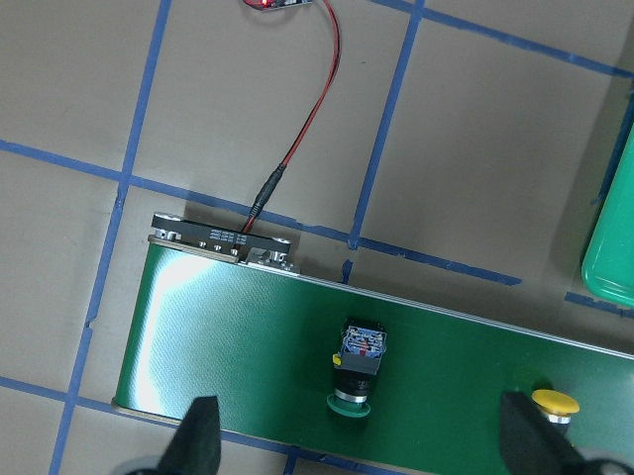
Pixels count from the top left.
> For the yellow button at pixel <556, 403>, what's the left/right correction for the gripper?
About 0.198 m right, I think.
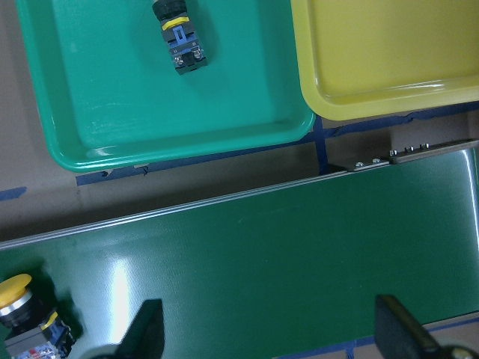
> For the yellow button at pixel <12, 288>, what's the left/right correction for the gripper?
About 0.192 m left, I think.
